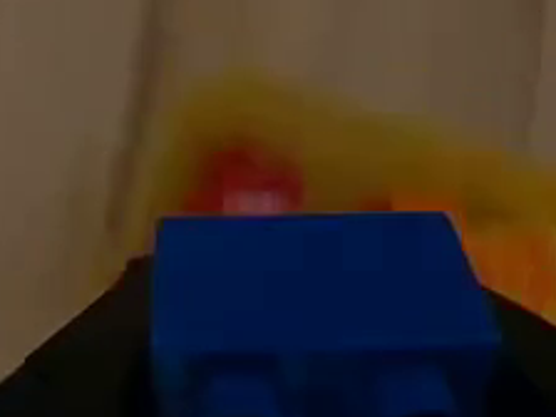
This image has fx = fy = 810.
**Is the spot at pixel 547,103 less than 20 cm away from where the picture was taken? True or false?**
false

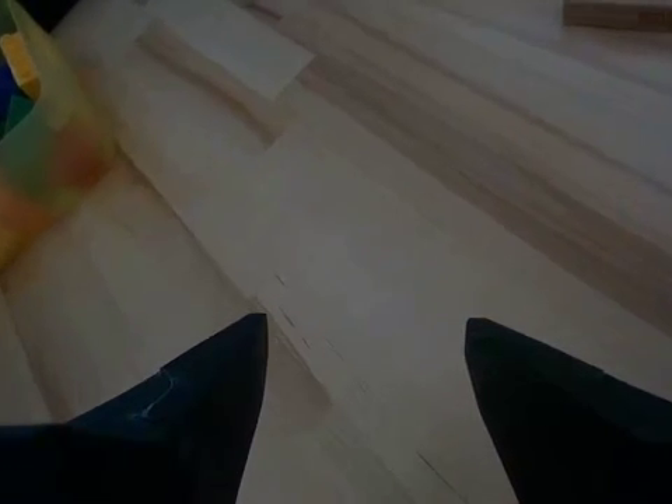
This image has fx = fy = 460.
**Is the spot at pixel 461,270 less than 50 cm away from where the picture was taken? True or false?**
true

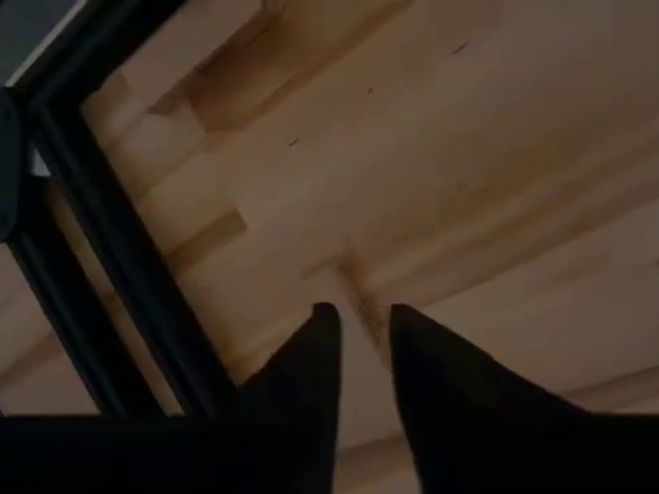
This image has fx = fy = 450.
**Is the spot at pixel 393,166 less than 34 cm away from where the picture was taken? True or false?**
true

